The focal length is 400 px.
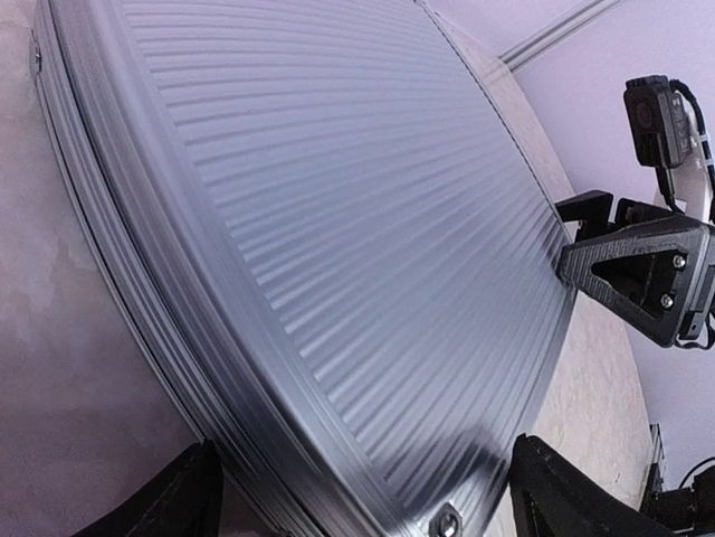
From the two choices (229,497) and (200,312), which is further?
(229,497)

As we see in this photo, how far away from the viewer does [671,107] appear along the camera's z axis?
0.159m

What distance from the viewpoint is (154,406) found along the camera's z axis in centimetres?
9.9

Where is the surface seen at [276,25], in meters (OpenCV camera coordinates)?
(-0.026, -0.078, 0.108)

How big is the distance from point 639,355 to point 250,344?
725 millimetres

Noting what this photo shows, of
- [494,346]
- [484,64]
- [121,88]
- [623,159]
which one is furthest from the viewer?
[623,159]

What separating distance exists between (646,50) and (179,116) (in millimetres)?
760

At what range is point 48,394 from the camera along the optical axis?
0.261ft

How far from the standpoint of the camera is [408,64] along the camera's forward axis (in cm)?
15.3

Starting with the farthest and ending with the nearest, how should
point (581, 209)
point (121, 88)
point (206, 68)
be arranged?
point (581, 209)
point (206, 68)
point (121, 88)

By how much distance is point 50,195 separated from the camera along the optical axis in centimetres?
9.6

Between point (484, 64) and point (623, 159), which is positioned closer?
point (484, 64)

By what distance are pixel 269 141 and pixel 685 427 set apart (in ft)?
2.621

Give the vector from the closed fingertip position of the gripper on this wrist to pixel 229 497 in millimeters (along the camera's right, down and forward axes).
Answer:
(-41, 19, 8)

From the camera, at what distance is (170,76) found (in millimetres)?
75

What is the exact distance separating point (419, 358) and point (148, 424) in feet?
0.257

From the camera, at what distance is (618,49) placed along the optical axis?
521mm

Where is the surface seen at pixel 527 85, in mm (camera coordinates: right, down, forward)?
(325, -352, 656)

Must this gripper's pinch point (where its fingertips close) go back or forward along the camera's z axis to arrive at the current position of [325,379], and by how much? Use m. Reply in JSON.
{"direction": "back", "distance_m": 0.019}

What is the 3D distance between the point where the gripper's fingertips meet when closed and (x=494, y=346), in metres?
0.054

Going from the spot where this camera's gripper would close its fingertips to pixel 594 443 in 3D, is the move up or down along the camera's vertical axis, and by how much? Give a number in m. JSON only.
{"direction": "down", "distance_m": 0.110}

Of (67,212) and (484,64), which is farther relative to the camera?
(484,64)

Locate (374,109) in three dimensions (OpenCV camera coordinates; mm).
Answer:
(5, -52, 123)

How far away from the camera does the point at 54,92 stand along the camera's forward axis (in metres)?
0.081

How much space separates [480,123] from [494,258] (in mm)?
81

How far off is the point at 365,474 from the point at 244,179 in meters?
0.064

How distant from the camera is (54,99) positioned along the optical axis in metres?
0.082
